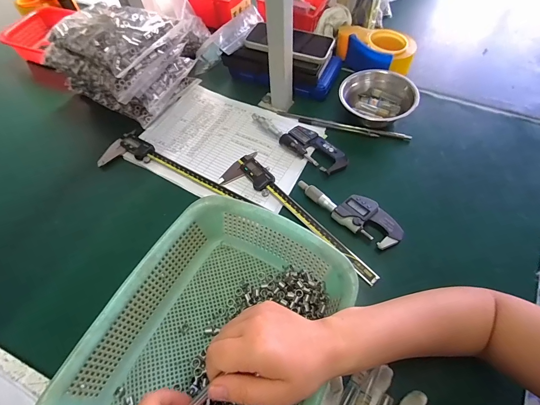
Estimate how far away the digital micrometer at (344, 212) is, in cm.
45.1
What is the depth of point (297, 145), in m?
0.518
